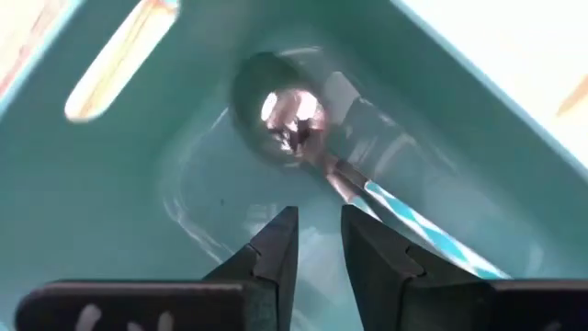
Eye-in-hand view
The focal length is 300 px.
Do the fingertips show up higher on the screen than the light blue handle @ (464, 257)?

Yes.

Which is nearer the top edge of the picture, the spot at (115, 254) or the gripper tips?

The gripper tips are nearer the top of the picture than the spot at (115, 254).

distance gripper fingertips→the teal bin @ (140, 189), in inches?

It measures 3.9 in.

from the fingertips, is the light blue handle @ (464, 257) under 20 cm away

yes

